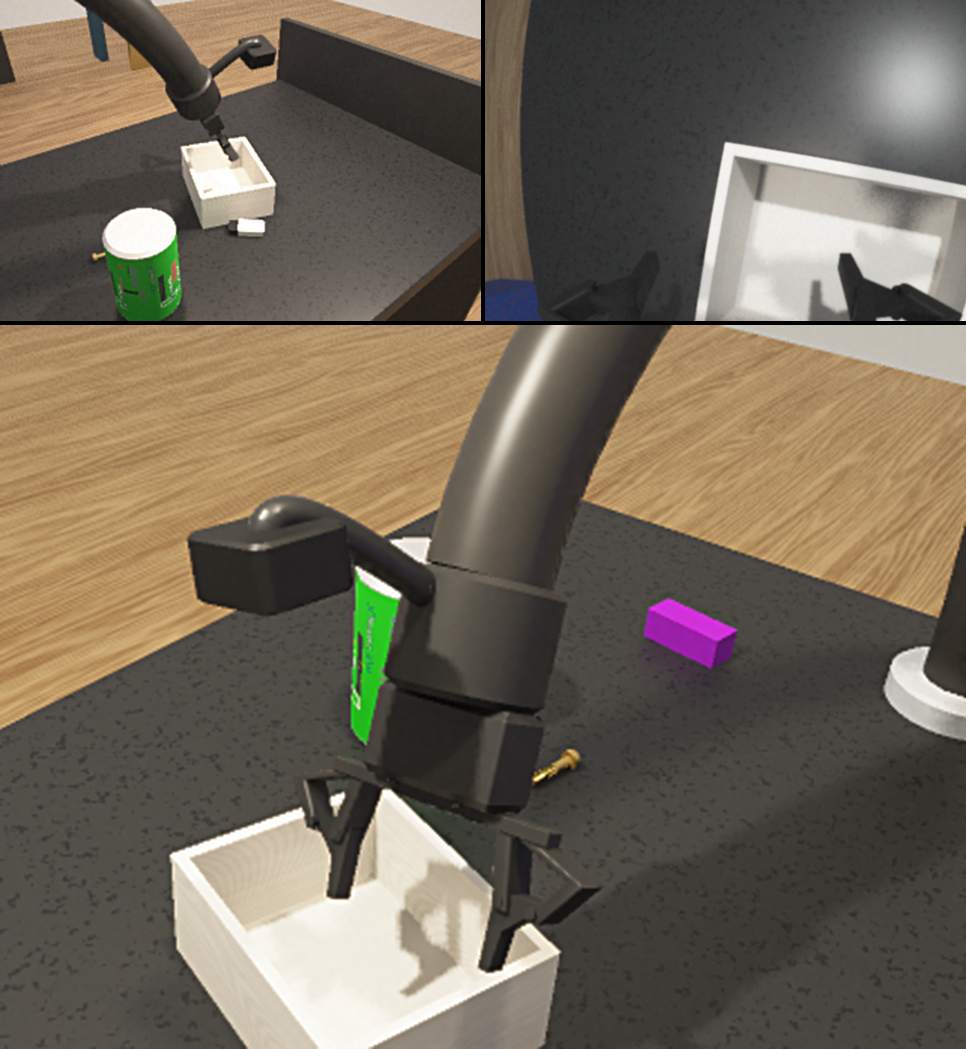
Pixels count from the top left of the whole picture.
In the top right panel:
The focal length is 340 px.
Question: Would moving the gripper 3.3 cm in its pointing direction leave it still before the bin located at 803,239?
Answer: Yes.

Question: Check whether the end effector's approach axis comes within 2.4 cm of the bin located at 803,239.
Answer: No.

